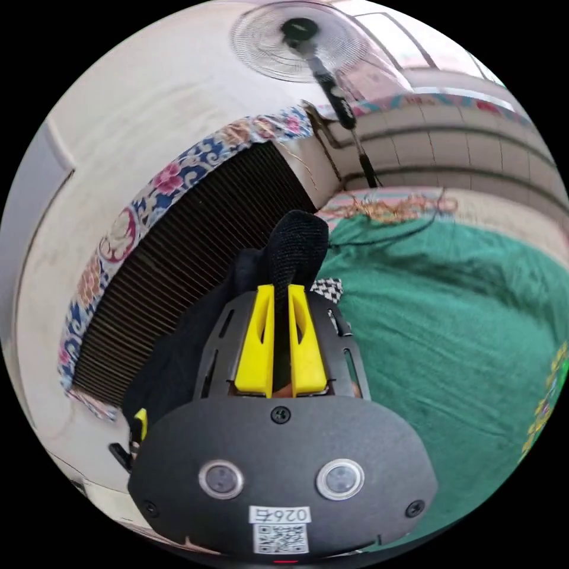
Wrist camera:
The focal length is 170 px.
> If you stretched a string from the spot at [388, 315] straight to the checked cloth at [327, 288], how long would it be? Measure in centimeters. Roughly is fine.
17 centimeters
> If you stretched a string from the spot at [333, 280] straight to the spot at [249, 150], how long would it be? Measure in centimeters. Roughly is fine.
59 centimeters
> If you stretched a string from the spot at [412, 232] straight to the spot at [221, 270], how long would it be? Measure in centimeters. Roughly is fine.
66 centimeters
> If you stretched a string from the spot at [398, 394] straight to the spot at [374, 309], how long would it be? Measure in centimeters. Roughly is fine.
20 centimeters
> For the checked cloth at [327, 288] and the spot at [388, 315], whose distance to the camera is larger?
the checked cloth at [327, 288]
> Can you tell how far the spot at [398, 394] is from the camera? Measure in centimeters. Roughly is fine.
24 centimeters
